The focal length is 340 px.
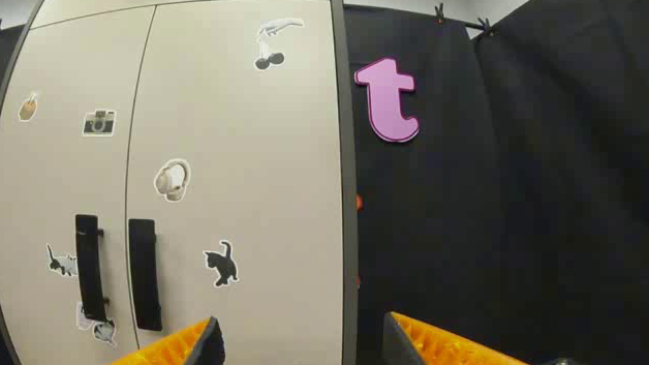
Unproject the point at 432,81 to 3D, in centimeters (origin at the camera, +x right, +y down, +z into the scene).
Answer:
(36.0, -37.0, 99.4)

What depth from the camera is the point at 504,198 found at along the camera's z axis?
95.0cm

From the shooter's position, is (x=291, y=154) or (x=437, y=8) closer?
(x=291, y=154)

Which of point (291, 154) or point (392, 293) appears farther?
point (392, 293)

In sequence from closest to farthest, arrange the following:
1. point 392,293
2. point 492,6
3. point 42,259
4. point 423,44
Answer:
point 42,259, point 392,293, point 423,44, point 492,6

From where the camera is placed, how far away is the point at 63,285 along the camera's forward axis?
310mm

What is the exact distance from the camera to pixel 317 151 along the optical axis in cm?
37.2

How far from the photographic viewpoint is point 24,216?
30.7cm

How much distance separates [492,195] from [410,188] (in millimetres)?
289

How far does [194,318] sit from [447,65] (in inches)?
42.92

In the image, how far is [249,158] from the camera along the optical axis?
36.3cm

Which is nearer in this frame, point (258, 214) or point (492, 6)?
point (258, 214)

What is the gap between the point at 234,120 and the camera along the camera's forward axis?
367mm

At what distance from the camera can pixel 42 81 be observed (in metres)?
0.33

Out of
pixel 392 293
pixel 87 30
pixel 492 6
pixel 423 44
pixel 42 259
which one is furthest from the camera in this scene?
pixel 492 6

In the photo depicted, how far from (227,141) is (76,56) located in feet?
0.94

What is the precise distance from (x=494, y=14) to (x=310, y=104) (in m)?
1.82

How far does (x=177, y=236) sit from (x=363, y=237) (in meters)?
0.62

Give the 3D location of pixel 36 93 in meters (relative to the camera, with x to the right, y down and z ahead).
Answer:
(-0.416, -0.143, 0.326)

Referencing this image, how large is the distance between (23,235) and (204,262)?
27.6cm

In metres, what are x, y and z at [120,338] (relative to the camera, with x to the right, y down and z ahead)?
(-0.253, 0.232, 0.318)

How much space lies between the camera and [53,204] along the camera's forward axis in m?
0.32

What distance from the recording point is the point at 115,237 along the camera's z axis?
1.089ft
